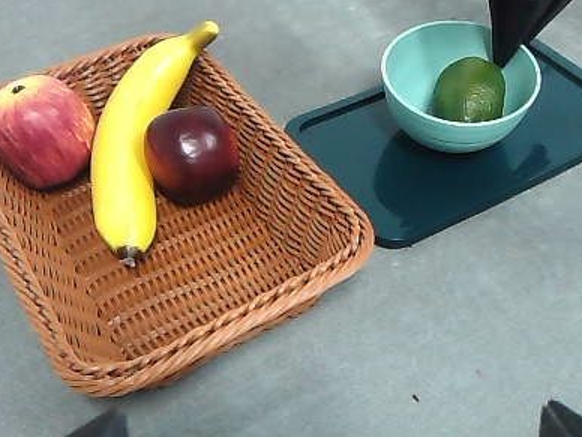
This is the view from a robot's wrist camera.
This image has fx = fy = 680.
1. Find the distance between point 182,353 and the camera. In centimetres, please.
approx. 36.1 centimeters
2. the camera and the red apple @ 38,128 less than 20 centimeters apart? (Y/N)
N
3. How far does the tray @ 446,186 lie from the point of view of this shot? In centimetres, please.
approx. 51.6 centimeters
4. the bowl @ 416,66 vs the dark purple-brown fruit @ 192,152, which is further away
the bowl
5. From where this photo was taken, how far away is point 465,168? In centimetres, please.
approx. 52.9 centimeters
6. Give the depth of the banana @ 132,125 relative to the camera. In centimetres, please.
approx. 50.3 centimeters
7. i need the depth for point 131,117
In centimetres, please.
approx. 50.6 centimeters
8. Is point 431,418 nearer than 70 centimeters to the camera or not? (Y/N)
Y
